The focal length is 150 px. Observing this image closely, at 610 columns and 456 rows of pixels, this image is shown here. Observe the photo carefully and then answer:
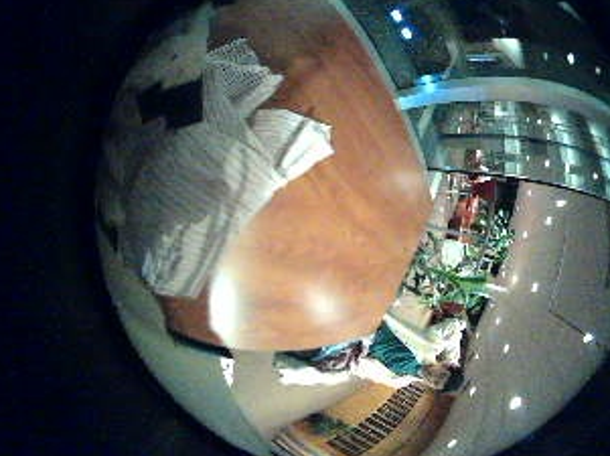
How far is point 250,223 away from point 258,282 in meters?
0.091

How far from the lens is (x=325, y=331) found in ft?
1.143

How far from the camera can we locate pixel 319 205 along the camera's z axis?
249 millimetres

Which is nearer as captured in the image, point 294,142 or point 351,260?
point 294,142

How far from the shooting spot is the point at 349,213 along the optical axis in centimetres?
28.2

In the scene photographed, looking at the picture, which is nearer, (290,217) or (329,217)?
(290,217)

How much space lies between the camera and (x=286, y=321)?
0.285 metres

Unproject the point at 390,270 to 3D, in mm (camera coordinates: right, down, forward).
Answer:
(251, 143, 420)

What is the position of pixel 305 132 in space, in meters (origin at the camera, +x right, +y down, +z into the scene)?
(-0.008, -0.123, 0.183)

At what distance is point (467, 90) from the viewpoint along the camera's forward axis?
0.181 metres

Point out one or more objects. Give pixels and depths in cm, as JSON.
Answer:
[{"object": "wooden table", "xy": [325, 252], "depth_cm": 28.2}]

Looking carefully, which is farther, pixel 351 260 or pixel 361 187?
pixel 351 260

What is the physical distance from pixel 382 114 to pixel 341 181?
0.610 ft

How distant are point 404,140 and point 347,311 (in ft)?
1.568

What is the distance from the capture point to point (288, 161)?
18.9cm

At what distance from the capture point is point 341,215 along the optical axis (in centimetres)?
27.5

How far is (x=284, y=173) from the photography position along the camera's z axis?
19.5 cm

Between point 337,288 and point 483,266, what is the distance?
6053 millimetres
